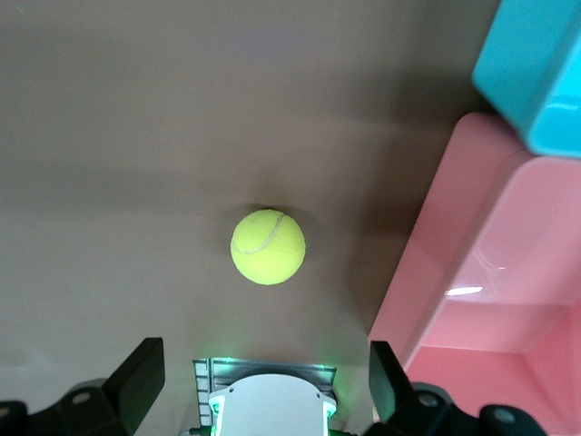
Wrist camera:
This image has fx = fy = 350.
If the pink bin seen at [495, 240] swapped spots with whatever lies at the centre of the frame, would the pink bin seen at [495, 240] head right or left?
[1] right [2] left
2
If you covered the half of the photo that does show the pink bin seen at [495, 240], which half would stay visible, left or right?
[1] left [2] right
1
